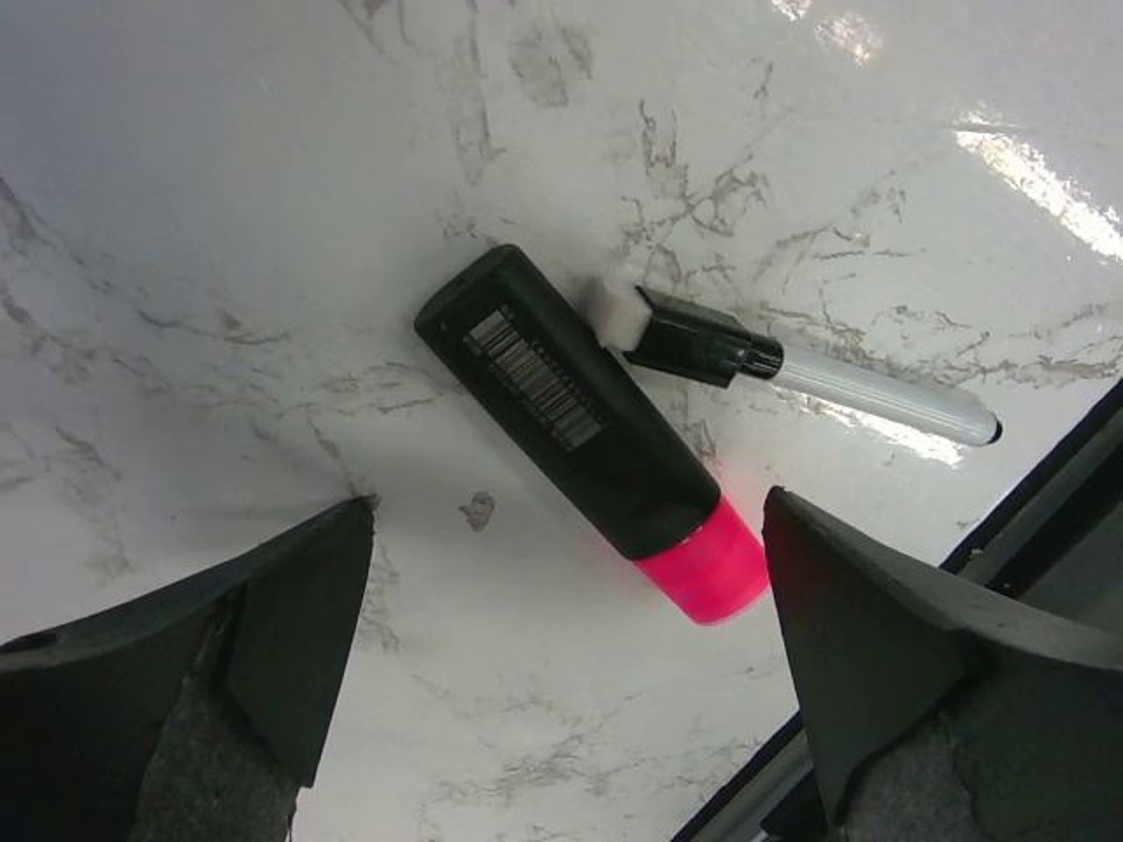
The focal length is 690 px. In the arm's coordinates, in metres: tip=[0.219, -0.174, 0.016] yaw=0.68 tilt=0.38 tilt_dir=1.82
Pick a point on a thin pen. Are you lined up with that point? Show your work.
Thin pen: at (825, 378)
Where the gripper would land: (563, 508)
Offset right in the picture ≈ 0.059 m
Offset up in the picture ≈ 0.025 m
Picture right, in the arm's axes = (cos(yaw), sin(yaw)) = (cos(0.68), sin(0.68)) = (0.778, 0.629)
Picture up, in the arm's axes = (-sin(yaw), cos(yaw)) = (-0.629, 0.778)
Move = offset right × picture right + offset up × picture up = 0.059 × (0.778, 0.629) + 0.025 × (-0.629, 0.778) = (0.030, 0.057) m
New position = tip + move = (0.219, -0.174) + (0.030, 0.057) = (0.249, -0.117) m
Length of the move = √(0.030² + 0.057²) = 0.064 m
Lined up (within 0.02 m)? 0.064 ≥ 0.02, so no
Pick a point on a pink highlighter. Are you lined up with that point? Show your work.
Pink highlighter: at (588, 430)
Where the gripper would land: (563, 508)
Offset right in the picture ≈ 0.005 m
Offset up in the picture ≈ 0.022 m
Picture right, in the arm's axes = (cos(yaw), sin(yaw)) = (cos(0.68), sin(0.68)) = (0.778, 0.629)
Picture up, in the arm's axes = (-sin(yaw), cos(yaw)) = (-0.629, 0.778)
Move = offset right × picture right + offset up × picture up = 0.005 × (0.778, 0.629) + 0.022 × (-0.629, 0.778) = (-0.010, 0.020) m
New position = tip + move = (0.219, -0.174) + (-0.010, 0.020) = (0.209, -0.154) m
Length of the move = √((-0.010)² + 0.020²) = 0.022 m
Lined up (within 0.02 m)? 0.022 ≥ 0.02, so no
